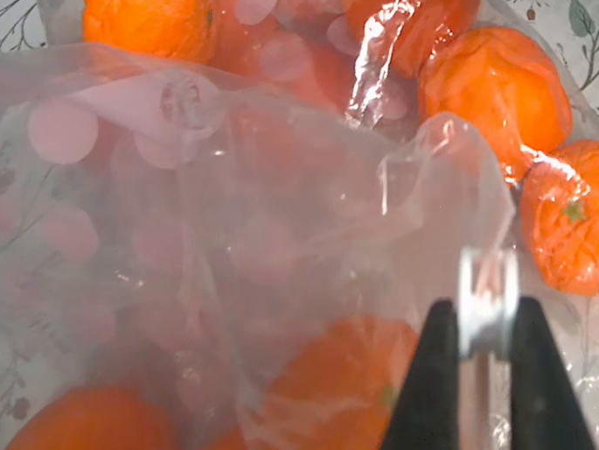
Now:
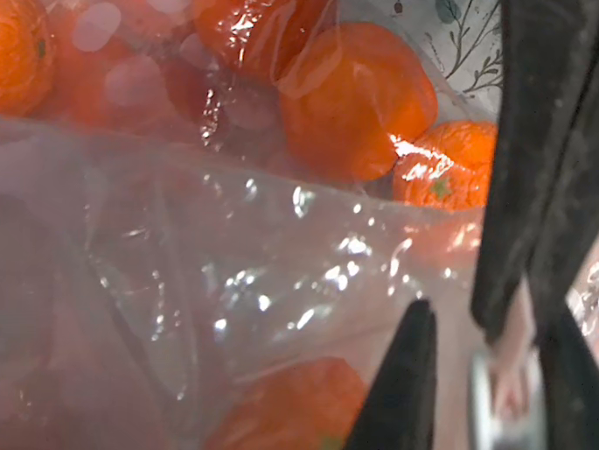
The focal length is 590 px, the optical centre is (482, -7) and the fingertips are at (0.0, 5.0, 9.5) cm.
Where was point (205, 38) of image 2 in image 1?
[353, 26]
